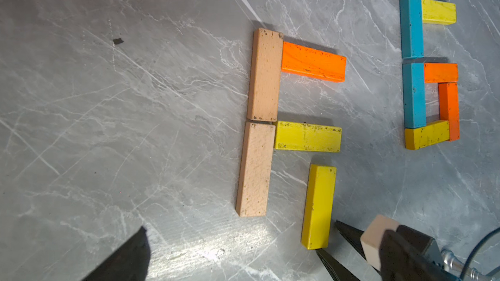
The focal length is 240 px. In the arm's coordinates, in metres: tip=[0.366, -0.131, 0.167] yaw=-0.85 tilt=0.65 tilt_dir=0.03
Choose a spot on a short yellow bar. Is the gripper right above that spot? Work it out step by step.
Short yellow bar: pixel (430, 135)
Going straight down, the gripper lands at: (199, 168)
Error right in the image ≈ 0.340 m
Error up in the image ≈ 0.017 m
Image right, in the arm's axes = (cos(yaw), sin(yaw)) = (cos(-0.85), sin(-0.85)) = (0.660, -0.751)
Image up, in the arm's axes = (-sin(yaw), cos(yaw)) = (0.751, 0.660)
Move = error right · image right + error up · image up = 0.340 · (0.660, -0.751) + 0.017 · (0.751, 0.660) = (0.237, -0.244) m
Goal = tip + move = (0.366, -0.131) + (0.237, -0.244) = (0.603, -0.375) m
Distance to move = √(0.237² + (-0.244)²) = 0.340 m
Lined up (within 0.02 m)? 0.340 ≥ 0.02, so no
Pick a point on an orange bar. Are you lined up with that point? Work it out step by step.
Orange bar: pixel (306, 61)
Going straight down, the gripper lands at: (199, 168)
Error right in the image ≈ 0.112 m
Error up in the image ≈ 0.103 m
Image right, in the arm's axes = (cos(yaw), sin(yaw)) = (cos(-0.85), sin(-0.85)) = (0.660, -0.751)
Image up, in the arm's axes = (-sin(yaw), cos(yaw)) = (0.751, 0.660)
Move = error right · image right + error up · image up = 0.112 · (0.660, -0.751) + 0.103 · (0.751, 0.660) = (0.151, -0.016) m
Goal = tip + move = (0.366, -0.131) + (0.151, -0.016) = (0.517, -0.147) m
Distance to move = √(0.151² + (-0.016)²) = 0.152 m
Lined up (within 0.02 m)? 0.152 ≥ 0.02, so no
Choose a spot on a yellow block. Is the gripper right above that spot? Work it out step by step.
Yellow block: pixel (322, 174)
Going straight down, the gripper lands at: (199, 168)
Error right in the image ≈ 0.137 m
Error up in the image ≈ -0.019 m
Image right, in the arm's axes = (cos(yaw), sin(yaw)) = (cos(-0.85), sin(-0.85)) = (0.660, -0.751)
Image up, in the arm's axes = (-sin(yaw), cos(yaw)) = (0.751, 0.660)
Move = error right · image right + error up · image up = 0.137 · (0.660, -0.751) + (-0.019) · (0.751, 0.660) = (0.076, -0.115) m
Goal = tip + move = (0.366, -0.131) + (0.076, -0.115) = (0.442, -0.246) m
Distance to move = √(0.076² + (-0.115)²) = 0.138 m
Lined up (within 0.02 m)? 0.138 ≥ 0.02, so no
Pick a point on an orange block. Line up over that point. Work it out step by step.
Orange block: pixel (449, 104)
Going straight down, the gripper lands at: (199, 168)
Error right in the image ≈ 0.391 m
Error up in the image ≈ 0.061 m
Image right, in the arm's axes = (cos(yaw), sin(yaw)) = (cos(-0.85), sin(-0.85)) = (0.660, -0.751)
Image up, in the arm's axes = (-sin(yaw), cos(yaw)) = (0.751, 0.660)
Move = error right · image right + error up · image up = 0.391 · (0.660, -0.751) + 0.061 · (0.751, 0.660) = (0.304, -0.253) m
Goal = tip + move = (0.366, -0.131) + (0.304, -0.253) = (0.670, -0.384) m
Distance to move = √(0.304² + (-0.253)²) = 0.396 m
Already lined up (within 0.02 m)? 0.396 ≥ 0.02, so no
